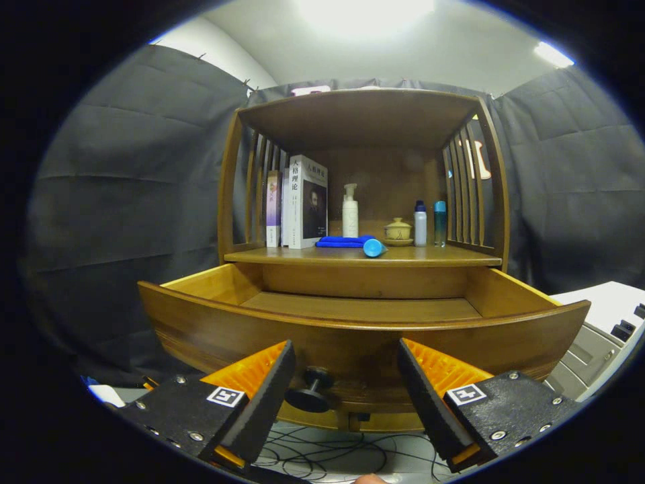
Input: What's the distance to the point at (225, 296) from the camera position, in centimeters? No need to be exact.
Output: 38
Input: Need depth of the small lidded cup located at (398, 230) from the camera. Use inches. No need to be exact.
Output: 21
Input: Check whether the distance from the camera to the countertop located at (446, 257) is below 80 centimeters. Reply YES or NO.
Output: YES.
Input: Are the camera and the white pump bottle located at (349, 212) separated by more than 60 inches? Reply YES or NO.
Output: NO.
